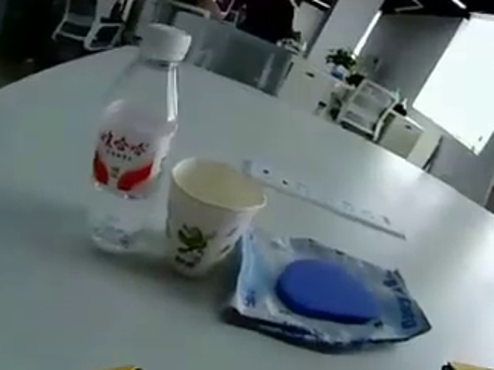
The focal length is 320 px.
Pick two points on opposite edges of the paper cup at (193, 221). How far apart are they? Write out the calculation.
True size ~ 9.1 cm
Edges: (169, 256), (233, 166)
Apparent size = sqrt((233 - 169)**2 + (256 - 166)**2) = 110 px
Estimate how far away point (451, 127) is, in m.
3.32
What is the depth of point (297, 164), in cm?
56.8
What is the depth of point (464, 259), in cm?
60.9
